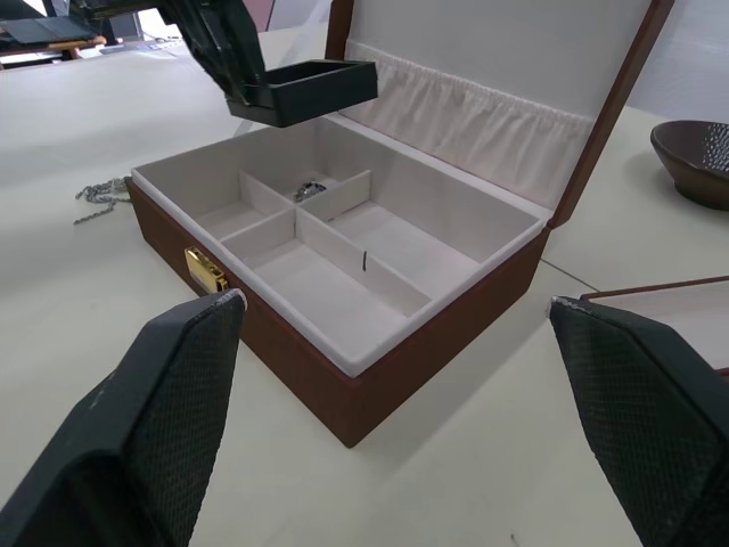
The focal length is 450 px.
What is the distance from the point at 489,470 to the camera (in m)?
0.21

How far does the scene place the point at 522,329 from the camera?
0.28 m

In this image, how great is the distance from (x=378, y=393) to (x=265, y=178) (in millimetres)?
232

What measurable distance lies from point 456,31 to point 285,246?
0.19 m

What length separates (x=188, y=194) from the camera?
32.9 centimetres

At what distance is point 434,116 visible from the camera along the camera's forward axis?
1.071 feet

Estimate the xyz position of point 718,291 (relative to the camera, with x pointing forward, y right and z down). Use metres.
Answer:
(0.294, 0.237, 0.014)

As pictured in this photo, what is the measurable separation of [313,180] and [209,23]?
177 millimetres

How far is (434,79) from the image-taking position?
31.7cm

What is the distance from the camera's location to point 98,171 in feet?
1.31

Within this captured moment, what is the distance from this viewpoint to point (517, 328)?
10.93 inches

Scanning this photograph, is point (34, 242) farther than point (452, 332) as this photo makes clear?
Yes

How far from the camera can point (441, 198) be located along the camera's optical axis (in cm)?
32.2

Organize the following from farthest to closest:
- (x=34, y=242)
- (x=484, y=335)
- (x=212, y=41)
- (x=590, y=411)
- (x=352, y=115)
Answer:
(x=352, y=115)
(x=34, y=242)
(x=484, y=335)
(x=212, y=41)
(x=590, y=411)

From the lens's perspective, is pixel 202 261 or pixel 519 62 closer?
pixel 202 261

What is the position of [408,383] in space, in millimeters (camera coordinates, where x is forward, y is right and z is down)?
(225, 23, 57)

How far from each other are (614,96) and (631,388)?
0.726 ft

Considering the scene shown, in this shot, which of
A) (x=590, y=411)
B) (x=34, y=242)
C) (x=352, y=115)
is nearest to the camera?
(x=590, y=411)

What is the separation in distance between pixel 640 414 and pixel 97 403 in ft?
0.27

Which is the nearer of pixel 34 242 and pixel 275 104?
pixel 275 104

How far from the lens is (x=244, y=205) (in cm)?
36.1

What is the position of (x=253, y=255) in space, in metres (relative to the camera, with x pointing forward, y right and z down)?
(0.307, -0.075, -0.010)

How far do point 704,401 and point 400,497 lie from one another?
0.16m
